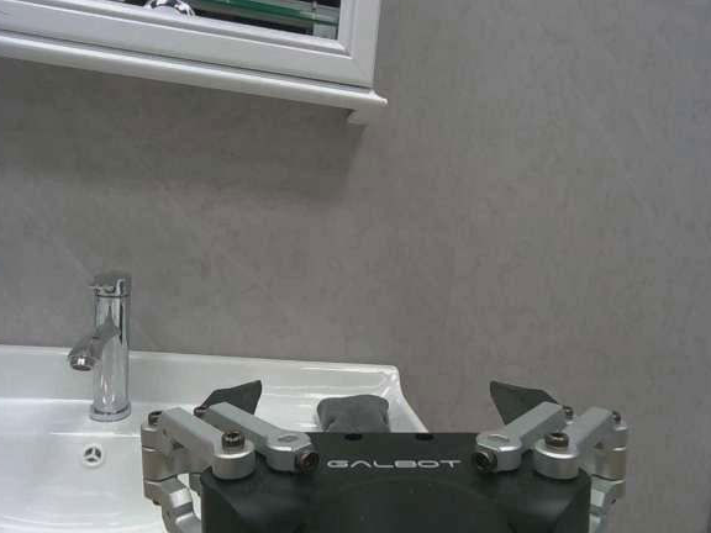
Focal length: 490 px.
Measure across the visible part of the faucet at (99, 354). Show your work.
Real span: about 19.4 cm
Edges: (99, 274), (99, 420)
Span in the image = 420 - 274 = 146 px
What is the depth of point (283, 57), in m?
0.582
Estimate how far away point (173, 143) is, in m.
0.676
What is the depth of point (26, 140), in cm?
64.3
